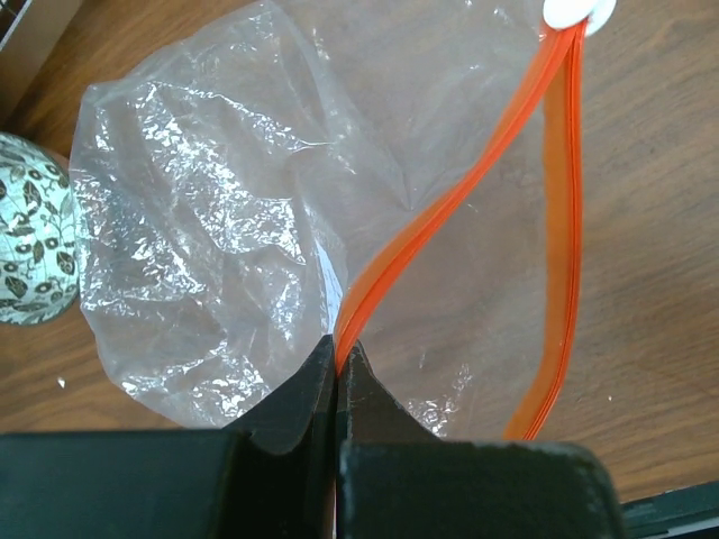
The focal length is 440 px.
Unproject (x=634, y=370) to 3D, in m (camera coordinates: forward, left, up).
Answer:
(0.257, -0.159, -0.057)

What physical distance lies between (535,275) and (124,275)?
0.269 metres

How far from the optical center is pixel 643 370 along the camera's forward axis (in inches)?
10.09

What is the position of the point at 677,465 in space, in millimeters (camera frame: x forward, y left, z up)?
(263, -189, -117)

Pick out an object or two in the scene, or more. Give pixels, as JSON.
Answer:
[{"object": "zipper", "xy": [575, 191]}]

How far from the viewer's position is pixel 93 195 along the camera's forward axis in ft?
0.940

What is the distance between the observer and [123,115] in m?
0.278

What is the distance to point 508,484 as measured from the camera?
0.103 ft

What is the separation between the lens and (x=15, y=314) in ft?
0.898

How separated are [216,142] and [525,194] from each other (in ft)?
0.627

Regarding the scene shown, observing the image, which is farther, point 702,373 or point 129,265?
point 129,265

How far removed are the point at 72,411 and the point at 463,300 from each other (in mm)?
317

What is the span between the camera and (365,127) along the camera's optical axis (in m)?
0.262

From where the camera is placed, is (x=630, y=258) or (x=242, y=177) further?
(x=242, y=177)

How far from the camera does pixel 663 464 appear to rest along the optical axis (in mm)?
264

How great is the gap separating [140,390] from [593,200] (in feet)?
1.047

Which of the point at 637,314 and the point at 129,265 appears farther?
the point at 129,265

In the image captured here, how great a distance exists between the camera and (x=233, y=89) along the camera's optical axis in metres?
0.267
